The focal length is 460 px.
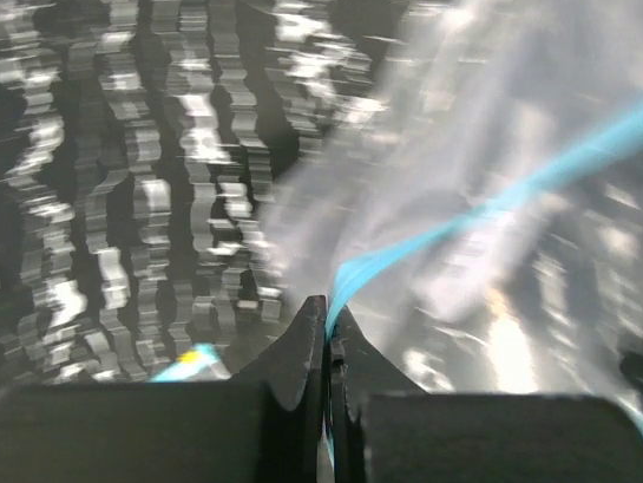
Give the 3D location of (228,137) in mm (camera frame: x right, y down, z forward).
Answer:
(-75, -83, 375)

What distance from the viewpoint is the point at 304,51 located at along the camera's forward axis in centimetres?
36.0

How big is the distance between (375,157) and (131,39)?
9.39 inches

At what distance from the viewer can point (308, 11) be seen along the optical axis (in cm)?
36.0

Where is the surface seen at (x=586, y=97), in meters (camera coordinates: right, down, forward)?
(0.180, -0.097, 0.306)

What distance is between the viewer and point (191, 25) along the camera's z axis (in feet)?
1.266

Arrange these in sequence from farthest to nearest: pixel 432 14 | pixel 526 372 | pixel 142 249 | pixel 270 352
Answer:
1. pixel 142 249
2. pixel 432 14
3. pixel 526 372
4. pixel 270 352

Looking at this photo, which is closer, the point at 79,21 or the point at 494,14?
the point at 494,14

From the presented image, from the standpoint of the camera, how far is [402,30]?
1.116ft

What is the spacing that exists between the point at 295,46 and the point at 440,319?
236 mm

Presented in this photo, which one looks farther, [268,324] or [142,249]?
[142,249]

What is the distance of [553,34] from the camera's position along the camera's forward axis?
1.026 ft

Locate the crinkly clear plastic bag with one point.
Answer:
(523, 73)

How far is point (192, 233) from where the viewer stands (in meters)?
0.381

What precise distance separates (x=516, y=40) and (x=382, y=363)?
304 mm

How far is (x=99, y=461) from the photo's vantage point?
1.25 inches

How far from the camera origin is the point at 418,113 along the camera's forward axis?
1.101 ft

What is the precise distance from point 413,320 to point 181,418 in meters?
0.310

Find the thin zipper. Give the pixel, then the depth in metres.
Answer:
(476, 215), 0.323 metres
